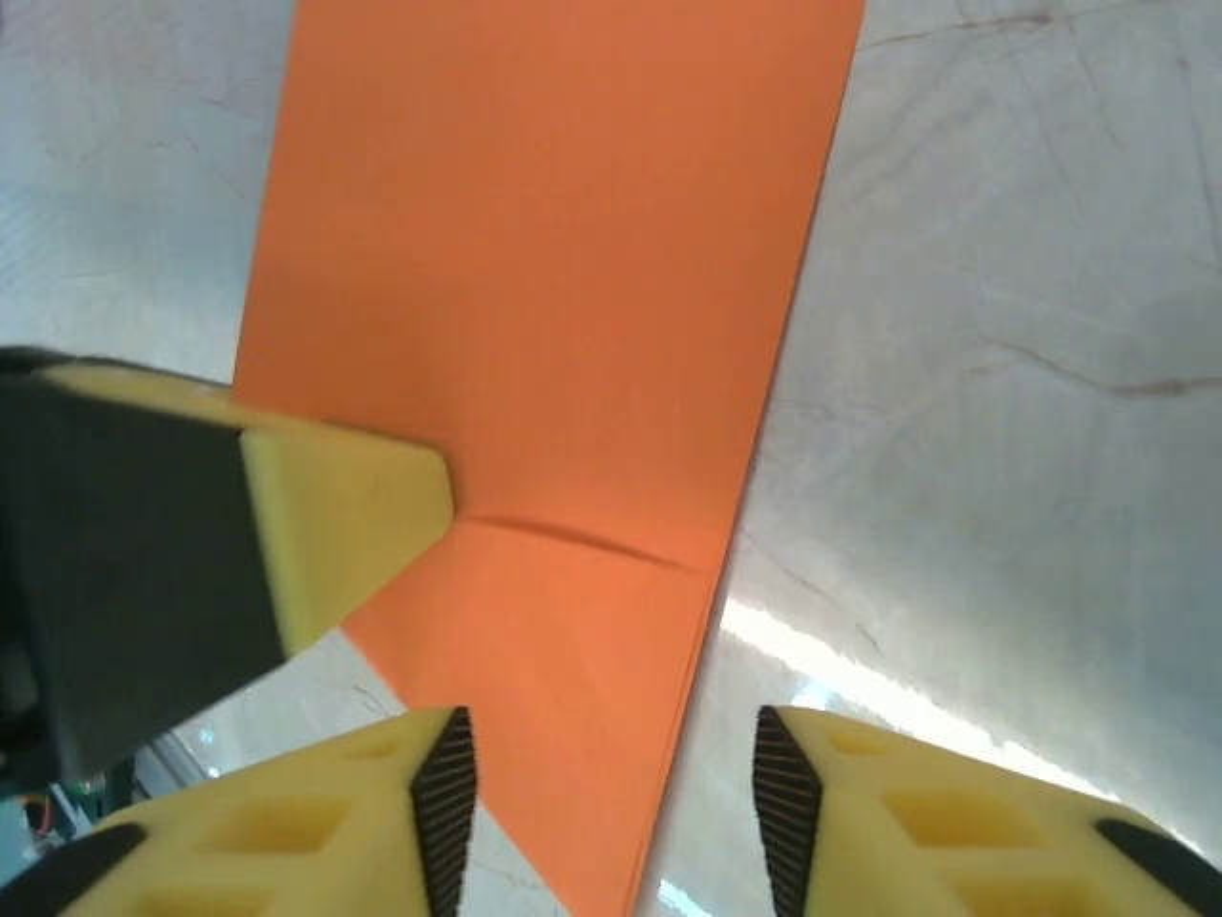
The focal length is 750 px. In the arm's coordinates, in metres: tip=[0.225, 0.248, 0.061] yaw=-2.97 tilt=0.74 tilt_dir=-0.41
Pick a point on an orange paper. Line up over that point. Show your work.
Orange paper: at (531, 230)
Going straight down, the gripper lands at: (794, 634)
Offset right in the image ≈ -0.057 m
Offset up in the image ≈ 0.079 m
Image right, in the arm's axes = (cos(yaw), sin(yaw)) = (cos(-2.97), sin(-2.97)) = (-0.985, -0.171)
Image up, in the arm's axes = (-sin(yaw), cos(yaw)) = (0.171, -0.985)
Move = offset right · image right + offset up · image up = -0.057 · (-0.985, -0.171) + 0.079 · (0.171, -0.985) = (0.070, -0.068) m
Goal = tip + move = (0.225, 0.248) + (0.070, -0.068) = (0.295, 0.180) m
Length of the move = √(0.070² + (-0.068)²) = 0.098 m
Lined up to begin with (within 0.02 m)? 0.098 ≥ 0.02, so no
